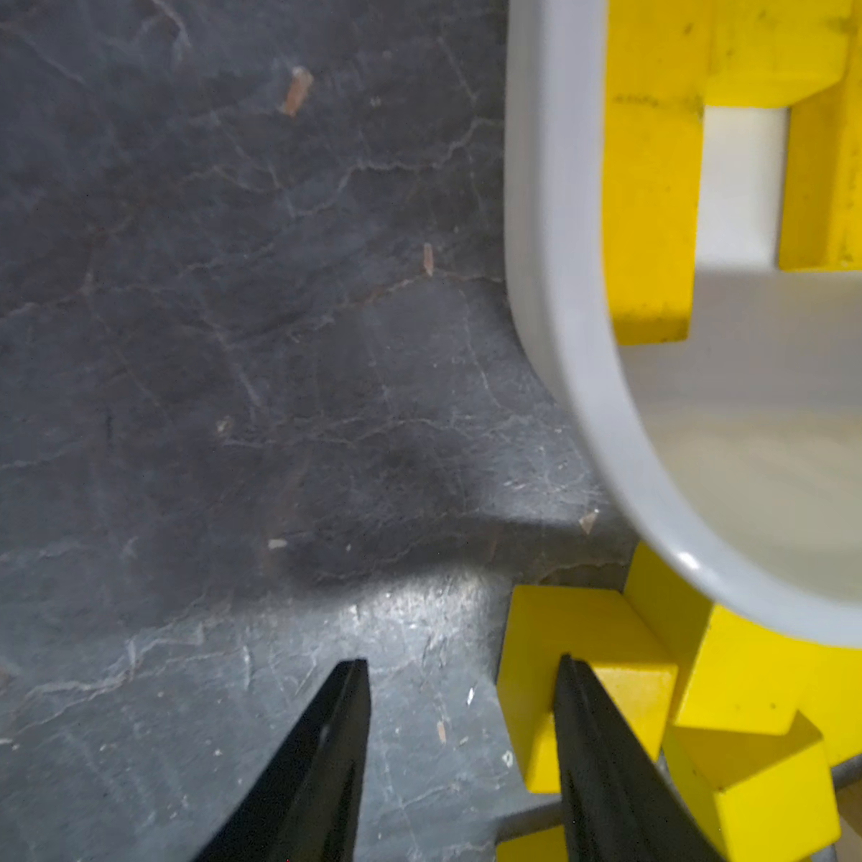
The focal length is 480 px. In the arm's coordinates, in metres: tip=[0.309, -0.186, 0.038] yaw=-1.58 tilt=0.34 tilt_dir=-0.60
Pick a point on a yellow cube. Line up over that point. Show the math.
Yellow cube: at (574, 641)
Going straight down, the gripper lands at: (436, 613)
Error right in the picture ≈ 0.028 m
Error up in the picture ≈ 0.003 m
Picture right, in the arm's axes = (cos(yaw), sin(yaw)) = (cos(-1.58), sin(-1.58)) = (-0.009, -1.000)
Picture up, in the arm's axes = (-sin(yaw), cos(yaw)) = (1.000, -0.009)
Move = error right × picture right + error up × picture up = 0.028 × (-0.009, -1.000) + 0.003 × (1.000, -0.009) = (0.003, -0.028) m
New position = tip + move = (0.309, -0.186) + (0.003, -0.028) = (0.312, -0.214) m
Distance to move = √(0.003² + (-0.028)²) = 0.028 m
Already lined up (within 0.02 m)? 0.028 ≥ 0.02, so no
